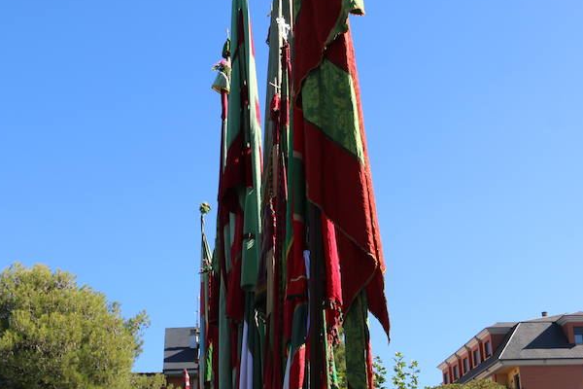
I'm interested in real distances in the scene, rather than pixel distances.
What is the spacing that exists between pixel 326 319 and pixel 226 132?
14.9 ft

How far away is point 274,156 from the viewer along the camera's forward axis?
710 cm

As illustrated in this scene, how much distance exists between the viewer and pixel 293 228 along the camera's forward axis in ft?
16.8

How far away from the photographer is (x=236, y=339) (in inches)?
340

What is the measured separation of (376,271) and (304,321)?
0.64 m

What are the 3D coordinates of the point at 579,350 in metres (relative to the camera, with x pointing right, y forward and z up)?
(15.50, 45.00, -8.42)

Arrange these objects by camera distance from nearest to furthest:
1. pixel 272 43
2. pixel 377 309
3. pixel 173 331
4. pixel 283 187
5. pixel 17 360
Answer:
pixel 377 309 → pixel 283 187 → pixel 272 43 → pixel 17 360 → pixel 173 331

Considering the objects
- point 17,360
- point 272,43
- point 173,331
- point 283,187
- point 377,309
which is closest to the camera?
point 377,309

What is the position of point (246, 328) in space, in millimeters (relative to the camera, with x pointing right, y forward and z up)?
(-430, 7768, -1271)

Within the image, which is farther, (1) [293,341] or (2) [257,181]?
(2) [257,181]

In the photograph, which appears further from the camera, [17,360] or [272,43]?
[17,360]

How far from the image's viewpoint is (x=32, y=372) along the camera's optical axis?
91.5ft

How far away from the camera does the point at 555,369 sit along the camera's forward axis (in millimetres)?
44123

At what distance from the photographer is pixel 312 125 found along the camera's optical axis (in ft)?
16.4

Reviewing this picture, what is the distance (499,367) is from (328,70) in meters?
42.2

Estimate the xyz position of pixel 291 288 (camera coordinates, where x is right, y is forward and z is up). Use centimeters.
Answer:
(0, 508, -58)

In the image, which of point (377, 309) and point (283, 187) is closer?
point (377, 309)

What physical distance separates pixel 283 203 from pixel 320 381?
86.8 inches

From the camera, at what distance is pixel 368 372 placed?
4.50 meters

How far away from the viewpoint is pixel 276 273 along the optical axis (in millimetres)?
6437

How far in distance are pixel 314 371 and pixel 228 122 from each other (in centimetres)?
508

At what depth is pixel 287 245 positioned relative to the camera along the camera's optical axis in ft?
17.4

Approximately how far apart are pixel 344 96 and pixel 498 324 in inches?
1852
